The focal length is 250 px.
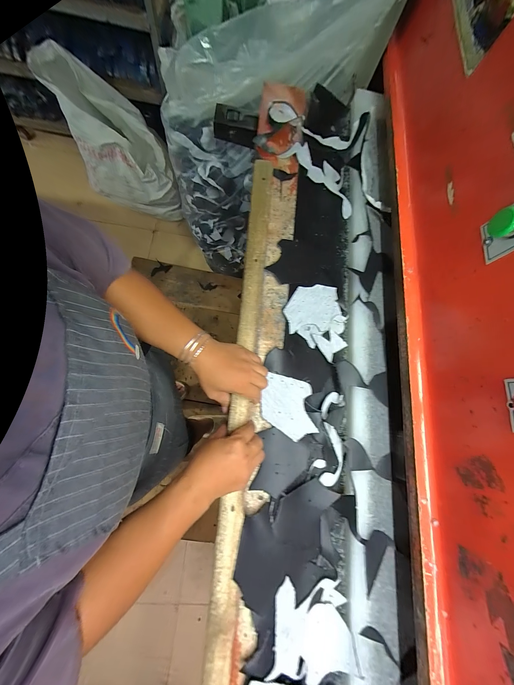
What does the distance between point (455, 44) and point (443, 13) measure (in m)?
0.075

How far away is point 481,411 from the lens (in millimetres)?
319

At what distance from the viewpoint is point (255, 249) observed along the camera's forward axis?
482 millimetres

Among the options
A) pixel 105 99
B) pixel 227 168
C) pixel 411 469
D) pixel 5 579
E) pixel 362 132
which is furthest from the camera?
pixel 105 99

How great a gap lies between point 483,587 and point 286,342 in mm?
409

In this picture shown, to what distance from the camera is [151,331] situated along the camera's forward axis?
0.361m

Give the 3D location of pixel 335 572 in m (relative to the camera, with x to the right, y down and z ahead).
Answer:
(0.133, 0.391, 0.420)

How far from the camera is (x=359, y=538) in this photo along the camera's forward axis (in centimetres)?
40.6

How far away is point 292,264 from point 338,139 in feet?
1.288

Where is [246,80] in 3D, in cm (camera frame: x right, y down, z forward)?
(-2.5, -65.1, 61.6)

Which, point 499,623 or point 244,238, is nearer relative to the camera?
point 499,623

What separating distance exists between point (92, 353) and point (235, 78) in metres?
0.806

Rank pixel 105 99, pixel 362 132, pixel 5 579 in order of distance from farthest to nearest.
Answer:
pixel 105 99 → pixel 362 132 → pixel 5 579

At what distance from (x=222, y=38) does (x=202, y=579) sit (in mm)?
2016

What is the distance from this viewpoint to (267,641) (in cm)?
37.0

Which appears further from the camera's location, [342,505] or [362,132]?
[362,132]

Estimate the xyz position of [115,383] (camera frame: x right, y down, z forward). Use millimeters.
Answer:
(-130, 38, 226)

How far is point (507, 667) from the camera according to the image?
0.262 metres

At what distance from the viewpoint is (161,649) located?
3.741ft

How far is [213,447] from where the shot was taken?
348mm

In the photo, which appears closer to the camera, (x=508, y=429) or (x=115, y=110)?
(x=508, y=429)

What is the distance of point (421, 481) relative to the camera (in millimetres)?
380

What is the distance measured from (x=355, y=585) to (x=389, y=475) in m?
0.176
